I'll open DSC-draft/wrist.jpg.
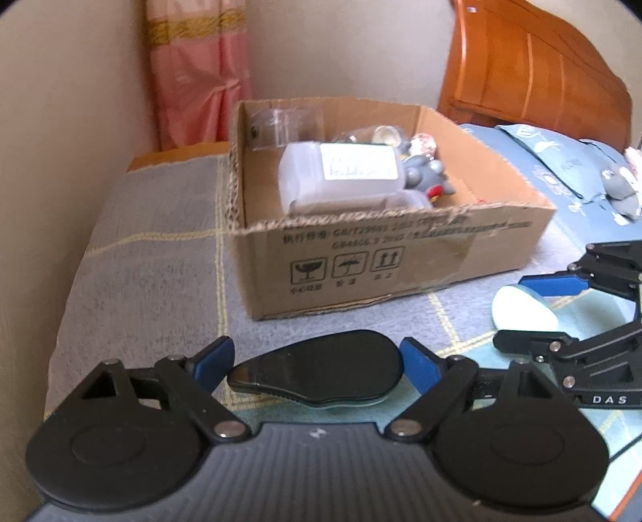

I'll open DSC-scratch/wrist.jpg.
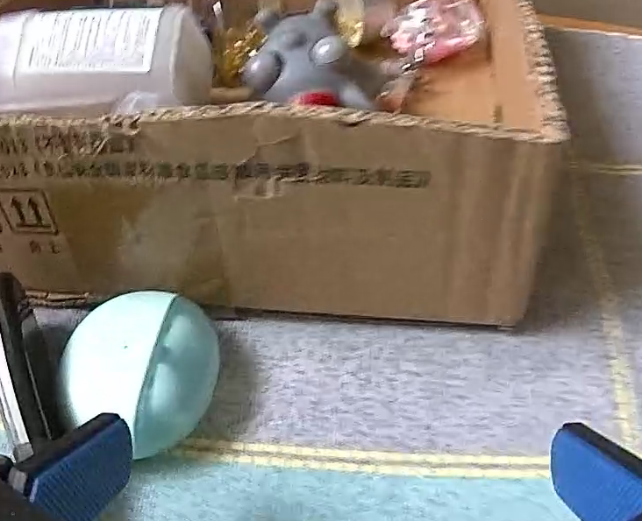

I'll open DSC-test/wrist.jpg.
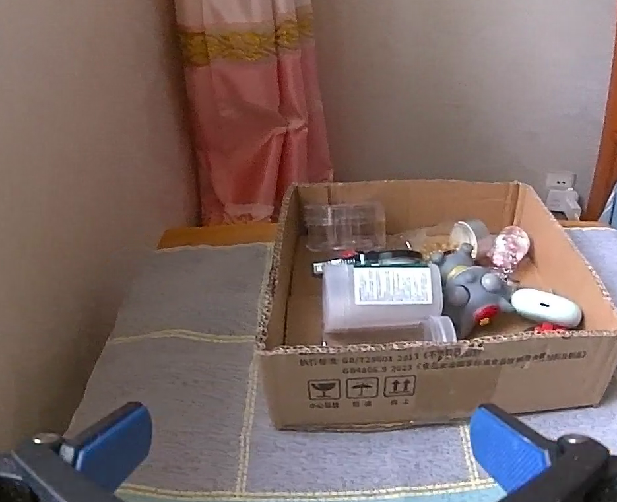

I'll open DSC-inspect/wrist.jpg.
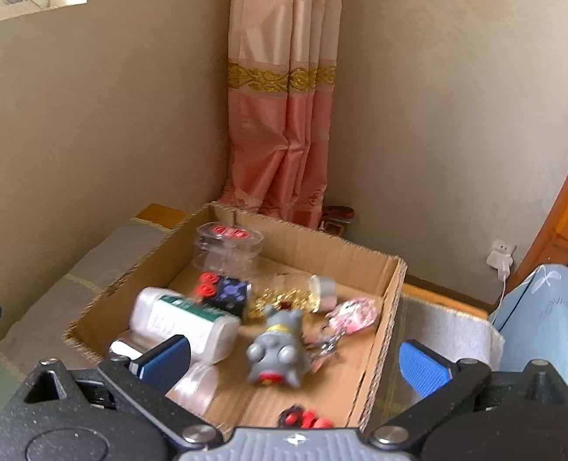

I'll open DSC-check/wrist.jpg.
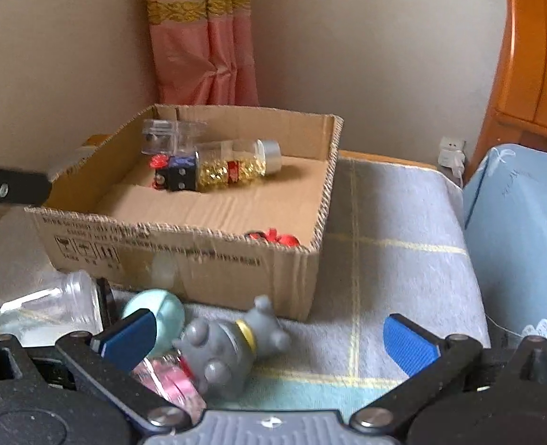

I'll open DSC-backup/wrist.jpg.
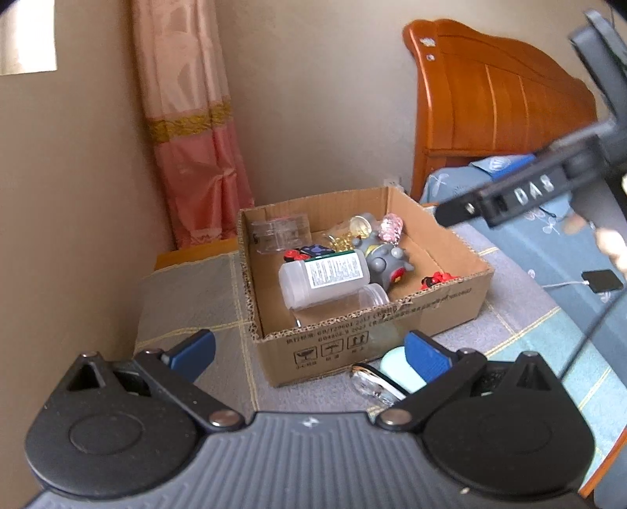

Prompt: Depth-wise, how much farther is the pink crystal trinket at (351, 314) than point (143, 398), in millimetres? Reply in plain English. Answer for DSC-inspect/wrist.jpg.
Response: by 250 millimeters

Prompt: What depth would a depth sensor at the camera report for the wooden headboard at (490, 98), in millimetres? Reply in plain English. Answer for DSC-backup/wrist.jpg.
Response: Around 885 millimeters.

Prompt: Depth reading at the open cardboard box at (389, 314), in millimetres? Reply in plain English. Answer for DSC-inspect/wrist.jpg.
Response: Around 276 millimeters.

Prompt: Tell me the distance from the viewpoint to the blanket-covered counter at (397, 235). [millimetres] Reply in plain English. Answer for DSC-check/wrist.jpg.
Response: Roughly 347 millimeters.

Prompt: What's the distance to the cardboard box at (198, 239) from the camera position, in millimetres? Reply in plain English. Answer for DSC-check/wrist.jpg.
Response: 228 millimeters or so.

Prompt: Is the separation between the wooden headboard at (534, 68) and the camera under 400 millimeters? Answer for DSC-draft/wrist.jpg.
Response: no

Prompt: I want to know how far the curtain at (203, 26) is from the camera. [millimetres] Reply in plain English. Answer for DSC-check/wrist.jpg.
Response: Approximately 652 millimeters.

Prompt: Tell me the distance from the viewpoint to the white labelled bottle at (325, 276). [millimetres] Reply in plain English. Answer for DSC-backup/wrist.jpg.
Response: Roughly 275 millimeters.

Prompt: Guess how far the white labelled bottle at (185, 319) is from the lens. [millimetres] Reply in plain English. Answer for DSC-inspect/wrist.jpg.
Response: I'd say 248 millimeters.

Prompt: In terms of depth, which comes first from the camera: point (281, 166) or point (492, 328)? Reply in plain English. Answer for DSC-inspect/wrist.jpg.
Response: Looks like point (492, 328).

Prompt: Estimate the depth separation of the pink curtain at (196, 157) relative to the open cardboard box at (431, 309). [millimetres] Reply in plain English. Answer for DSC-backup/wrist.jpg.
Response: Around 378 millimeters, I think.

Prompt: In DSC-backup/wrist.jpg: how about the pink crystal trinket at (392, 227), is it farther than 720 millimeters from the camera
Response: no

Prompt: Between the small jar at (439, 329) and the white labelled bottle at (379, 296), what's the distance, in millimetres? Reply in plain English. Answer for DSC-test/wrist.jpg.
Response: Best guess: 46 millimeters.

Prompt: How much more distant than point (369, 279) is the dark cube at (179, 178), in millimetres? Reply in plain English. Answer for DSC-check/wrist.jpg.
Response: Roughly 56 millimeters farther from the camera.

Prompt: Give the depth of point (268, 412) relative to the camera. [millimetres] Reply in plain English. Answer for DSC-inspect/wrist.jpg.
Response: The depth is 248 millimeters.

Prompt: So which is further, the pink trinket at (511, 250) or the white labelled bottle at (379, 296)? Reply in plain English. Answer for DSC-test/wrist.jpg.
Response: The pink trinket is further away.

